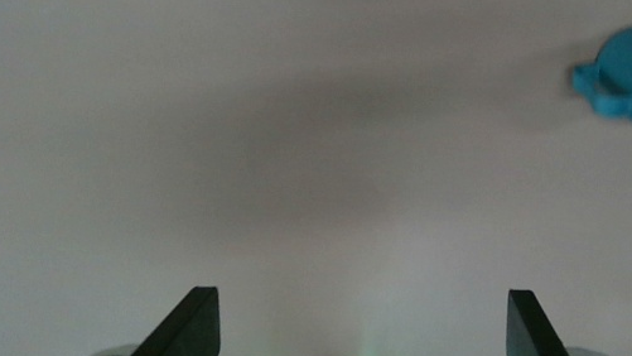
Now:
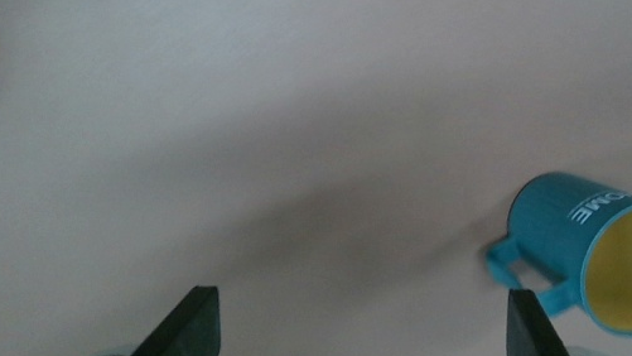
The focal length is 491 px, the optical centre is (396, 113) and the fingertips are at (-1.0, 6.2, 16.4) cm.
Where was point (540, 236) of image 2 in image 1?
[620, 65]
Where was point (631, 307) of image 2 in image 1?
out of view
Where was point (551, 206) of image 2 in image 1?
out of view
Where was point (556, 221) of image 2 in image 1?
out of view
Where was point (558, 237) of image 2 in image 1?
out of view
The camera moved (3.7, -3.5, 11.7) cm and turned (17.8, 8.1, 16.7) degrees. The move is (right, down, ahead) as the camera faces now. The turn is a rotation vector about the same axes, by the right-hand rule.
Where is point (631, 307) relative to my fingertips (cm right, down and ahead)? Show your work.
Match in image 1: out of view, so can't triangulate
Estimated depth ≈ 31.4 cm
Right of the camera ≈ 15.2 cm
Down from the camera ≈ 12.5 cm
From the fingertips = (right, down, depth) − fingertips = (15.2, 12.5, 31.4) − (-1.0, 6.2, 16.4) = (16.2, 6.3, 15.0) cm
Would closing now pinch that exact spot? no
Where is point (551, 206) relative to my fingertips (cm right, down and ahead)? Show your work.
Match in image 1: out of view, so can't triangulate
Estimated depth ≈ 32.3 cm
Right of the camera = (x − centre x) × depth ÷ focal length = (551 − 396) × 32.3 ÷ 491 = 10.2 cm
Down from the camera = (y − centre y) × depth ÷ focal length = (206 − 113) × 32.3 ÷ 491 = 6.1 cm
From the fingertips = (right, down, depth) − fingertips = (10.2, 6.1, 32.3) − (-1.0, 6.2, 16.4) = (11.2, -0.1, 15.9) cm
Would closing now pinch that exact spot? no
